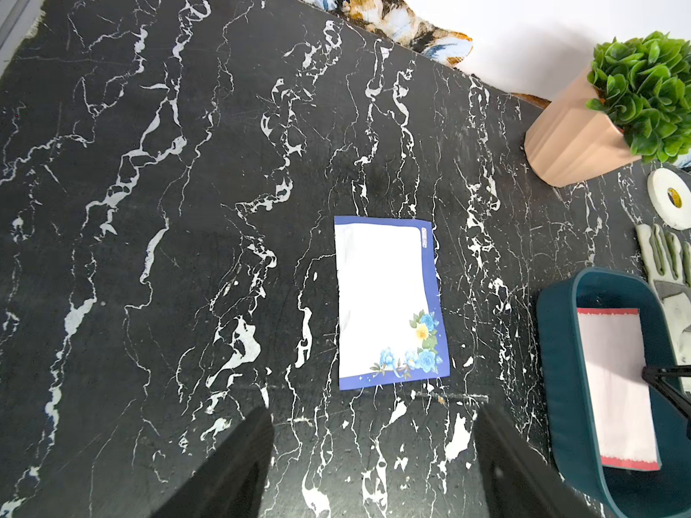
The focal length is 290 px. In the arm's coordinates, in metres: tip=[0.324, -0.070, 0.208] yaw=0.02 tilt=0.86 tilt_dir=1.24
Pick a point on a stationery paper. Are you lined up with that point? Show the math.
Stationery paper: at (392, 333)
Spot straight below the gripper: (298, 382)
Gap right in the picture ≈ 0.091 m
Gap up in the picture ≈ 0.042 m
Picture right, in the arm's axes = (cos(yaw), sin(yaw)) = (cos(0.02), sin(0.02)) = (1.000, 0.020)
Picture up, in the arm's axes = (-sin(yaw), cos(yaw)) = (-0.020, 1.000)
Move = gap right * picture right + gap up * picture up = 0.091 * (1.000, 0.020) + 0.042 * (-0.020, 1.000) = (0.090, 0.044) m
Goal = tip + move = (0.324, -0.070) + (0.090, 0.044) = (0.414, -0.026) m
Length of the move = sqrt(0.090^2 + 0.044^2) = 0.100 m
Lined up (within 0.02 m)? 0.100 >= 0.02, so no
